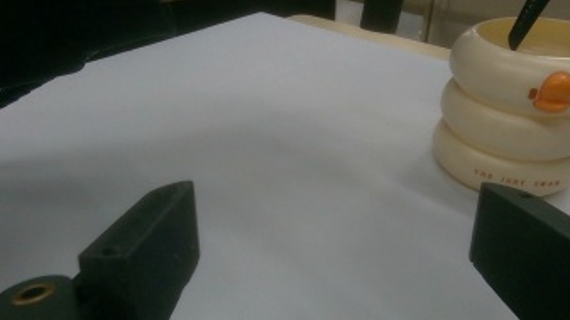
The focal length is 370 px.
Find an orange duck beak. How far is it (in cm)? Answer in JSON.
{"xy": [553, 92], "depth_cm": 20.0}
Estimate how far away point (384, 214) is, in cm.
25.4
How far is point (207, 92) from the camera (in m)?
0.41
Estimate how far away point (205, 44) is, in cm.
52.1
